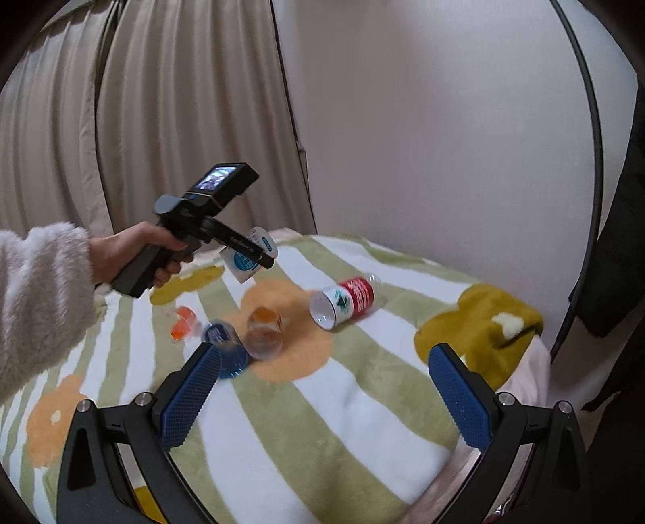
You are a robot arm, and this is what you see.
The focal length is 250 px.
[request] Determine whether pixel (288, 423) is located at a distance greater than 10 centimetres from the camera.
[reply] Yes.
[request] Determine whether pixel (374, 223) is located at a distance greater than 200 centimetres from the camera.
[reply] No.
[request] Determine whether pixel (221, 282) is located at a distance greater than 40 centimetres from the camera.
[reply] Yes.
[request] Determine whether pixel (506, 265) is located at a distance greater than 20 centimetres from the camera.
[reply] Yes.
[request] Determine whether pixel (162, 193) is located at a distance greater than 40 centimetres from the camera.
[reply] Yes.
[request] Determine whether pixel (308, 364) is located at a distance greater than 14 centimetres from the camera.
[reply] Yes.
